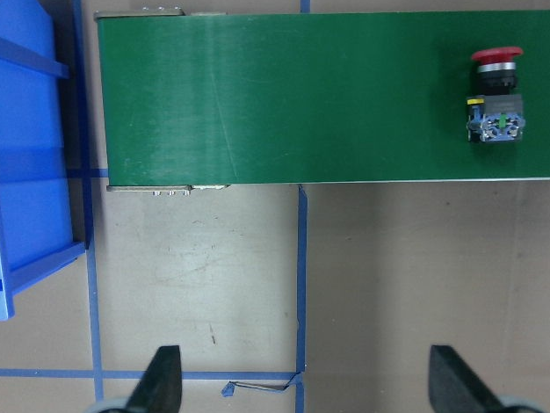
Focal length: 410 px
Report the depth value at the spot at pixel column 78, row 94. [cm]
44.0 cm
what depth is the spot at pixel column 208, row 322 at
[cm]
47.5 cm
Quick one: depth of the spot at pixel column 404, row 168? [cm]
37.8 cm
